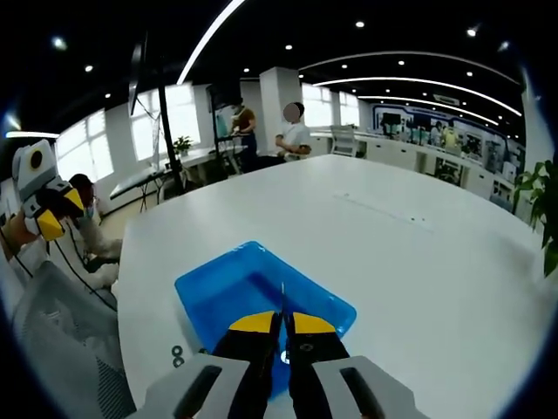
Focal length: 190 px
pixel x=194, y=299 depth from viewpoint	202 mm
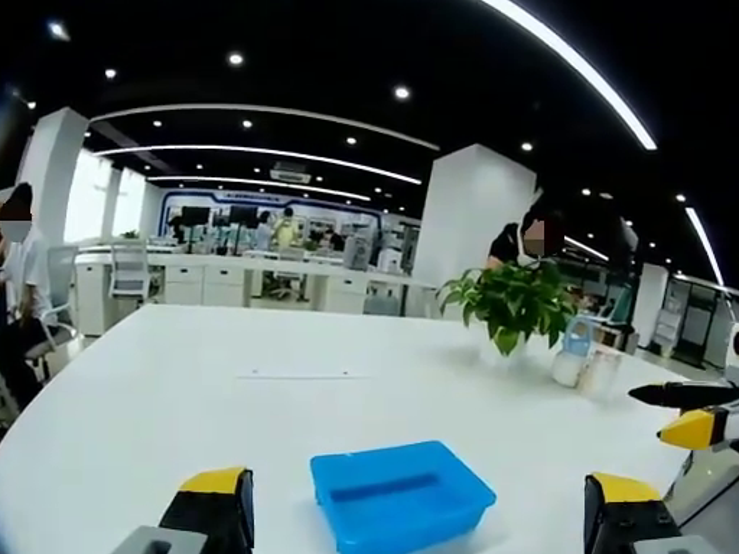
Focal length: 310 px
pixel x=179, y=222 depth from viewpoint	4775 mm
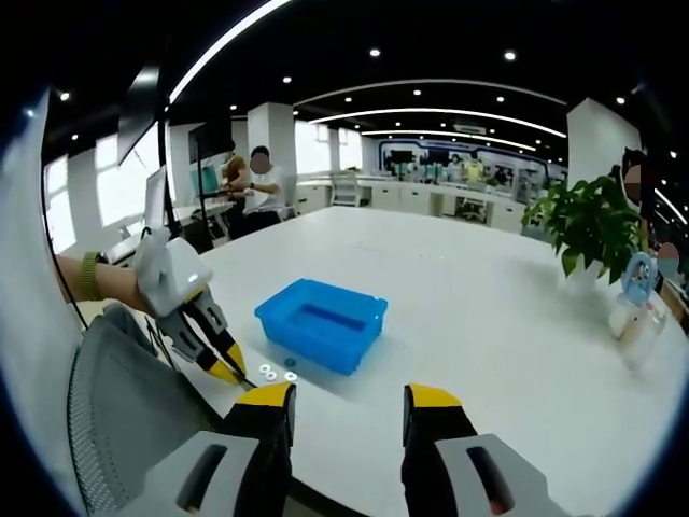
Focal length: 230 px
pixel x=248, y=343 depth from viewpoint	327 mm
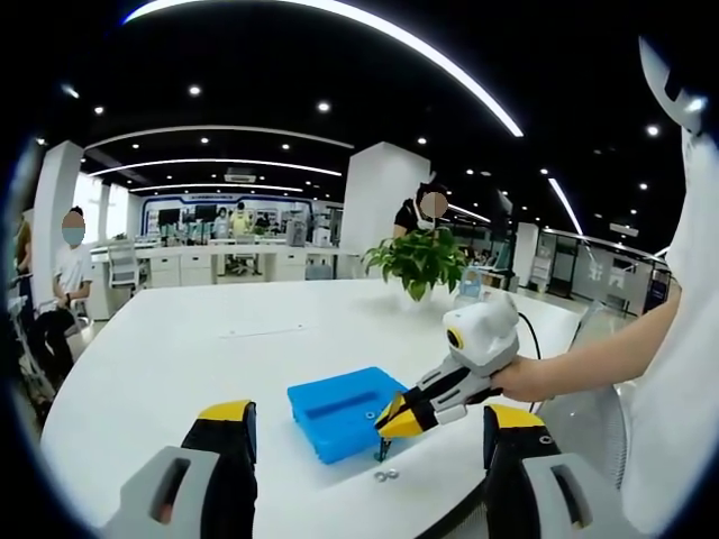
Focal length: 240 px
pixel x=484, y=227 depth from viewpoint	4738 mm
